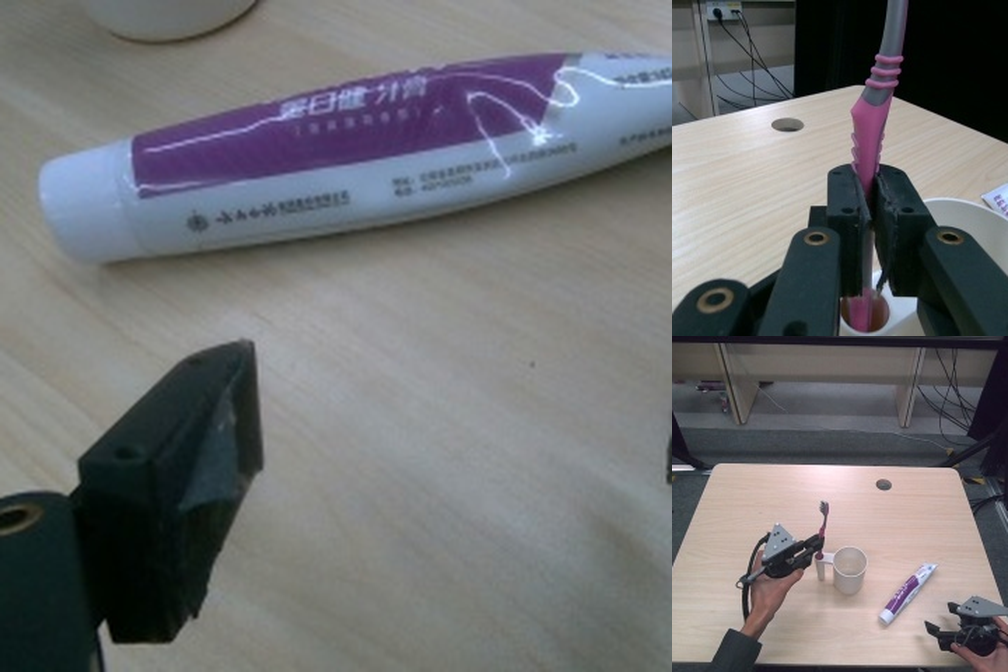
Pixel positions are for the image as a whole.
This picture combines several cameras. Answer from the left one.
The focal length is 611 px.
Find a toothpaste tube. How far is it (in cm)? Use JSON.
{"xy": [410, 133], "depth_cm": 14.8}
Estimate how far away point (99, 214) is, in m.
0.143
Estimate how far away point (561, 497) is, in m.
0.125
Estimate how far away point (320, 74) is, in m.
0.200
